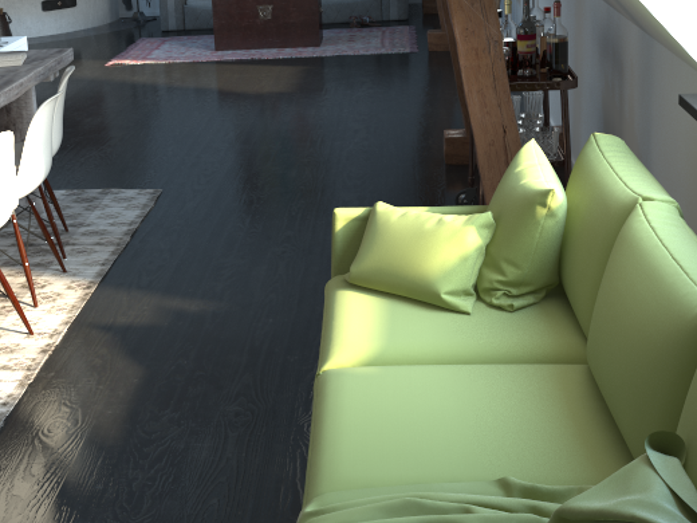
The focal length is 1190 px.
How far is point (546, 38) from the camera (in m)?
4.736
